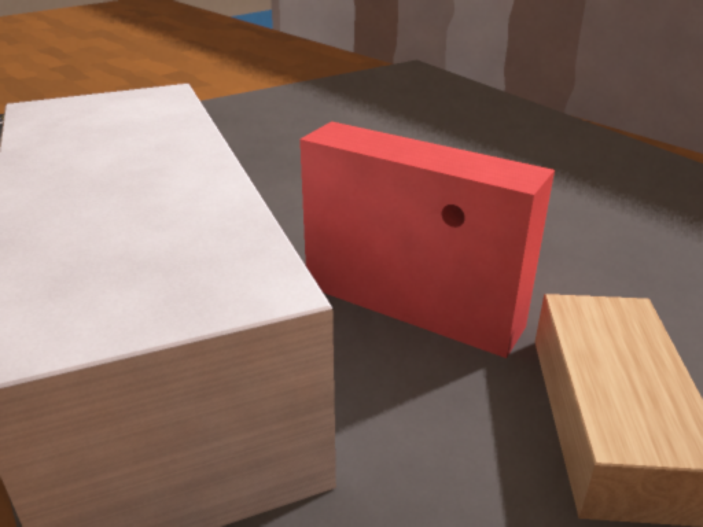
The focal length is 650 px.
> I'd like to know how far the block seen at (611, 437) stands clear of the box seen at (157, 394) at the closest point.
7.9 centimetres
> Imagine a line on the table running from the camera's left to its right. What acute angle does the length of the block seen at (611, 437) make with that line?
85°
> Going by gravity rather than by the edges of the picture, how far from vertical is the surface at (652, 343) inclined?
90°
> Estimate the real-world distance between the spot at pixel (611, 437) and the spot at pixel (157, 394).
13.9 centimetres
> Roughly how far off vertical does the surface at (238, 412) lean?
0°
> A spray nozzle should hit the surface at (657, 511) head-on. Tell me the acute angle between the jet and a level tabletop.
0°
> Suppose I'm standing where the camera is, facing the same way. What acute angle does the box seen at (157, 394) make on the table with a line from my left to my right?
68°
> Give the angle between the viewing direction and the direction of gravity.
58°
